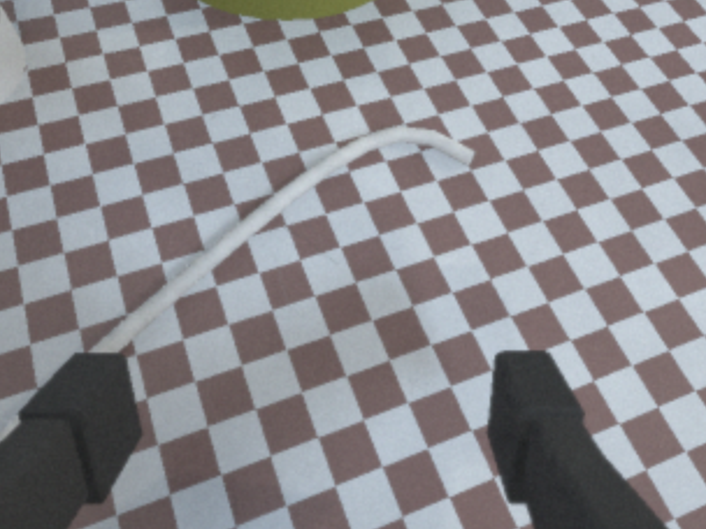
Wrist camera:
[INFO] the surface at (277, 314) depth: 13.3 centimetres
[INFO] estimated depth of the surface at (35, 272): 13.6 centimetres
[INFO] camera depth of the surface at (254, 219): 14.1 centimetres
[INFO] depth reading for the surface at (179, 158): 15.4 centimetres
